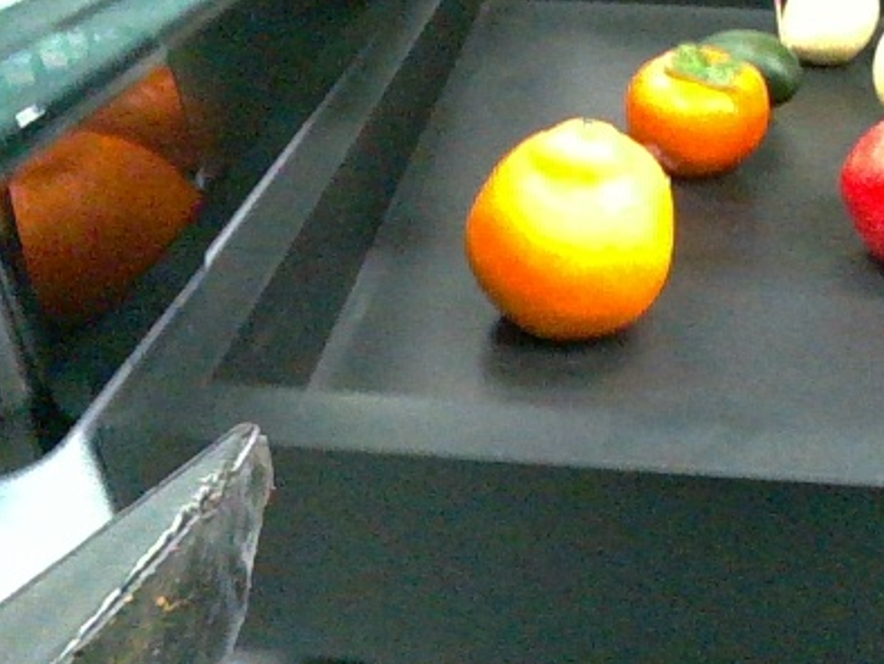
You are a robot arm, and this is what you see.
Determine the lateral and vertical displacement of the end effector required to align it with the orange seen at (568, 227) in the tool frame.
right 0.1 centimeters, down 8.8 centimeters
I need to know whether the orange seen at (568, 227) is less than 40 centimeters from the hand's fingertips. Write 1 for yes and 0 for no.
1
